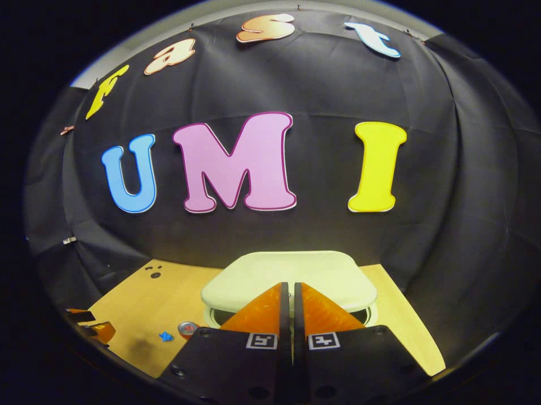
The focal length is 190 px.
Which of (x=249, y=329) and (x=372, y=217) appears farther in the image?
(x=372, y=217)

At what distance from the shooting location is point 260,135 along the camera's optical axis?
0.43 m

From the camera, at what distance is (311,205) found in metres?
0.49

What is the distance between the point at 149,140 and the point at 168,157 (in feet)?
0.37

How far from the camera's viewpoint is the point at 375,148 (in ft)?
1.33

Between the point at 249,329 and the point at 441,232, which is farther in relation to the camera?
the point at 441,232

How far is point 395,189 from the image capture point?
44.4cm

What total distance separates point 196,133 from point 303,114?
0.971 feet

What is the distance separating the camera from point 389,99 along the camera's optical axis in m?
0.34

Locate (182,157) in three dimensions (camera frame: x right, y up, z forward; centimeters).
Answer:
(-26.8, 15.4, 48.2)

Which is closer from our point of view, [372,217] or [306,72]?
[306,72]

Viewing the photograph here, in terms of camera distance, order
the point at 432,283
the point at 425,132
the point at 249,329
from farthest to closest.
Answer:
the point at 432,283 > the point at 425,132 > the point at 249,329

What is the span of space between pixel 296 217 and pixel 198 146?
0.37m

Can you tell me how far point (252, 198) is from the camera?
0.50 m

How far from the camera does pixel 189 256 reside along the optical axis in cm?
68.8

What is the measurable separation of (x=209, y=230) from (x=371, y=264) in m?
0.62

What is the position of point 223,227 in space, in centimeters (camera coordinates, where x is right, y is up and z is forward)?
(-15.3, -9.0, 56.3)

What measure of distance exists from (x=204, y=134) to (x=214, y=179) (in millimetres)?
150

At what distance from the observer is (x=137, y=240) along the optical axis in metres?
0.67

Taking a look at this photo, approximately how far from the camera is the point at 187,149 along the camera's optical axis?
470 mm

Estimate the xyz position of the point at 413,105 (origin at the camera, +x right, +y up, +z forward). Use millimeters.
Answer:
(415, 343, 331)

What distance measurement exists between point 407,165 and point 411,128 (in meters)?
0.13

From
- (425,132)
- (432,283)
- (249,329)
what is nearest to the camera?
(249,329)
